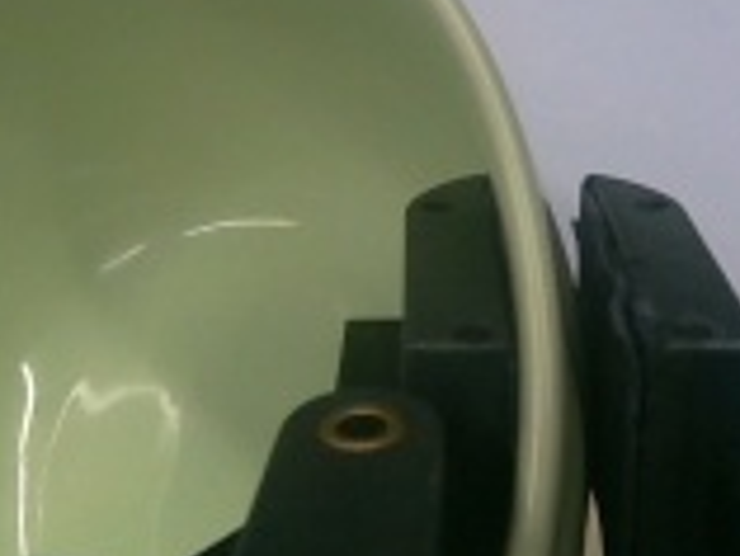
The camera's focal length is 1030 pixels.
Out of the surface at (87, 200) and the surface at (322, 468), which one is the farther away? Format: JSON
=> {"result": "surface at (87, 200)"}
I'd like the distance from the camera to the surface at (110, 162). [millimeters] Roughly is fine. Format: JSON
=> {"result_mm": 178}
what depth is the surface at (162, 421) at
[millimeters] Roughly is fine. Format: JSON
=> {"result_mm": 178}
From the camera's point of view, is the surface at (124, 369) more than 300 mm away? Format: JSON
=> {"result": false}
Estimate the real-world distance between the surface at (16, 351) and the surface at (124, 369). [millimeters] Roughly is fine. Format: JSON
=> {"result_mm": 19}
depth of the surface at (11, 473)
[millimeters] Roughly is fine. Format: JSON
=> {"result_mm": 179}
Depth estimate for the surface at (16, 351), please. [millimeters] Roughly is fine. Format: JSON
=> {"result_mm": 183}
